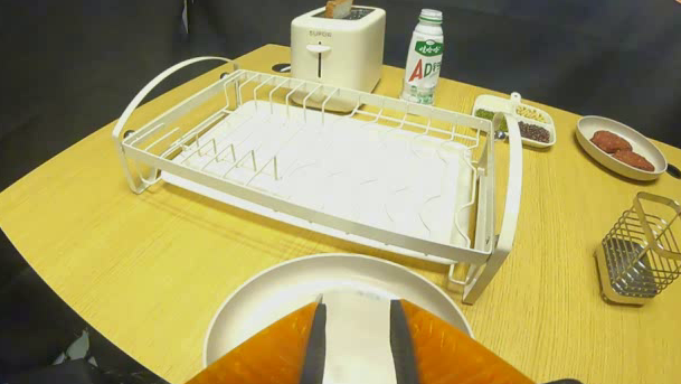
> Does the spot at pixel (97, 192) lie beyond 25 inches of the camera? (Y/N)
N
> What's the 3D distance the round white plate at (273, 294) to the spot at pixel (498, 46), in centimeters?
Somewhere around 85.4 centimeters.
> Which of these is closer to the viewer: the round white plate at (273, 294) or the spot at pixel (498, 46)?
Looks like the round white plate at (273, 294).
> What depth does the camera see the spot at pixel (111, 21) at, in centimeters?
The depth is 68.7 centimeters.
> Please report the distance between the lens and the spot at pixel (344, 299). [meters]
It's roughly 0.282 meters from the lens.
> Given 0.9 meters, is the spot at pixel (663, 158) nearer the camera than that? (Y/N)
Y
